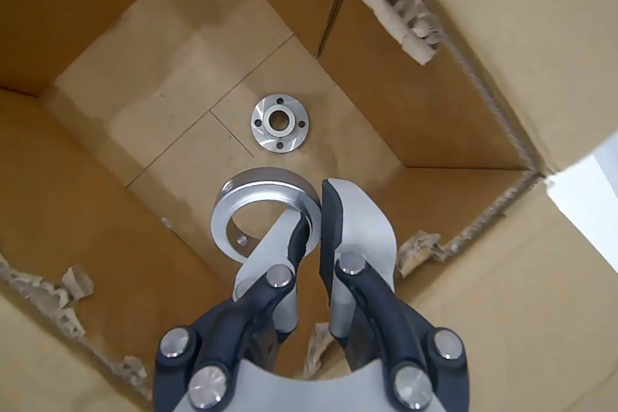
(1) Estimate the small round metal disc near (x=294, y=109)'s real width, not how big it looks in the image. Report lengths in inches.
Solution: 2
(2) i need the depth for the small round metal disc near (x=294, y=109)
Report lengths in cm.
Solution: 27
